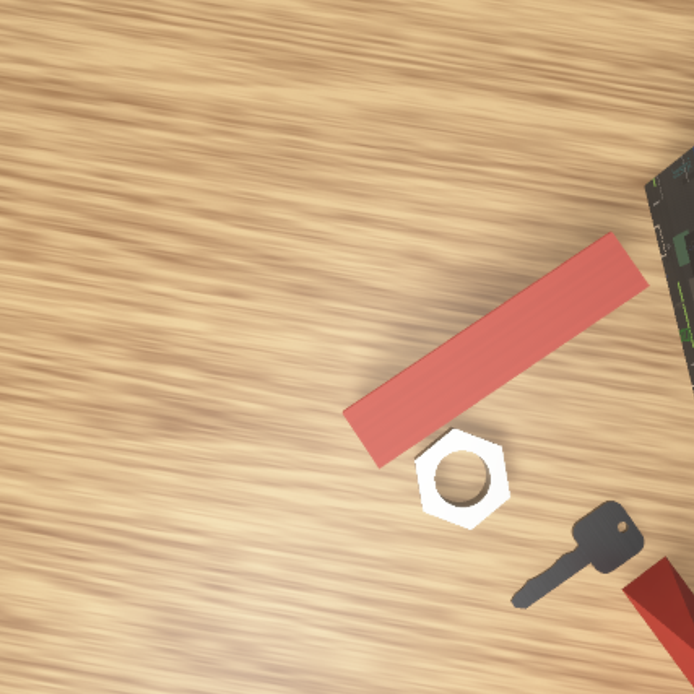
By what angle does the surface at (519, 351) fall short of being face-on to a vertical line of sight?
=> 0°
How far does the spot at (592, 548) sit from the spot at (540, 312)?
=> 11 centimeters
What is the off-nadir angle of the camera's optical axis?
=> 4°
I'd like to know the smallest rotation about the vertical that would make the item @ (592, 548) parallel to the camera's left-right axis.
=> 34°
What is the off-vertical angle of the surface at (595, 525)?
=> 90°
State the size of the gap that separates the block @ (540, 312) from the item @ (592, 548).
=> 6 centimeters
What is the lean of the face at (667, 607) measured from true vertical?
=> 0°
